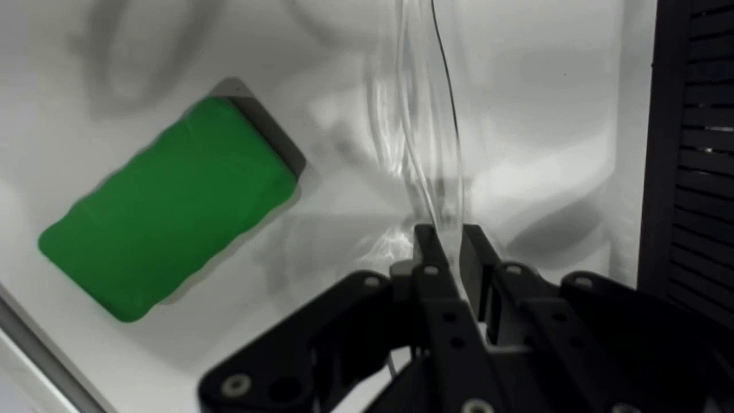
<question>Any idea how wide the green eraser is, in centimetres? Round it. Reply in plain English.</question>
<answer>About 5 cm, judging by the image.</answer>
<question>i need the depth for the green eraser
(Unit: centimetres) Round it. Reply in plain English.</question>
<answer>Around 19 cm.</answer>
<question>how long the green eraser is, in centimetres? Round it. Reply in plain English.</question>
<answer>Around 11 cm, longest side.</answer>
